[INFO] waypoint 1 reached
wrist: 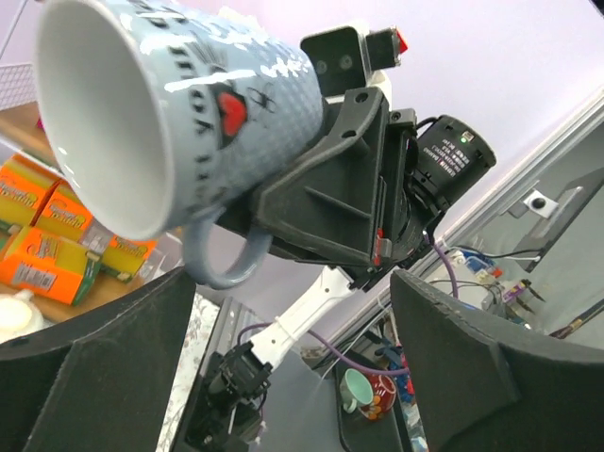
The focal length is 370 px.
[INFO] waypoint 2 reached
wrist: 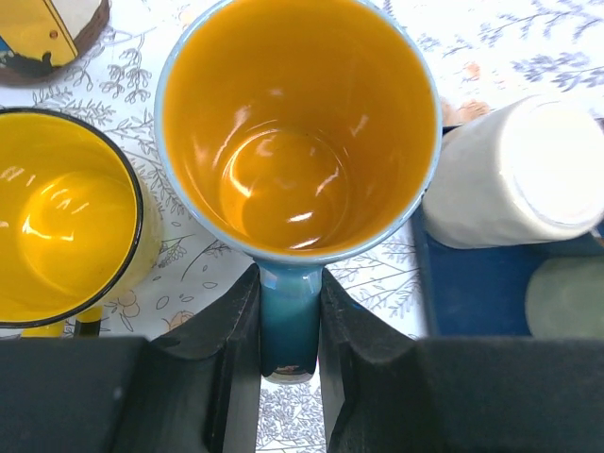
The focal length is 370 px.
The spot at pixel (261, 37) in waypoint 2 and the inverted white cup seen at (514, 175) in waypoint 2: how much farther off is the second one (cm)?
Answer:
7.3cm
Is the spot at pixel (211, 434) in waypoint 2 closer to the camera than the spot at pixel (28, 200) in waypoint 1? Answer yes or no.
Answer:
Yes
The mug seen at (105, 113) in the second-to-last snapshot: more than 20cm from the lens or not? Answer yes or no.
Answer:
No
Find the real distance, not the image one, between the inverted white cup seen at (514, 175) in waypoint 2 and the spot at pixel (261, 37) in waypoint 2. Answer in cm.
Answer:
15.0cm
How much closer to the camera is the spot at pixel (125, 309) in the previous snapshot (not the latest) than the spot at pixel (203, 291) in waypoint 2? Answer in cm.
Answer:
14.2cm
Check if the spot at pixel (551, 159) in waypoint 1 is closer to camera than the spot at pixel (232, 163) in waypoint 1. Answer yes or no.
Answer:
No
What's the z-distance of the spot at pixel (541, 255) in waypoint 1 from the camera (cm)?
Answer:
60.9cm
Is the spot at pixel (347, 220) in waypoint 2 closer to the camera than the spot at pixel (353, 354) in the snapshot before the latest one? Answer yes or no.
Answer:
Yes
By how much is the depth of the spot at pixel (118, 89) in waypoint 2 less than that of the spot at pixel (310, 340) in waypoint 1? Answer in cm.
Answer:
72.3cm
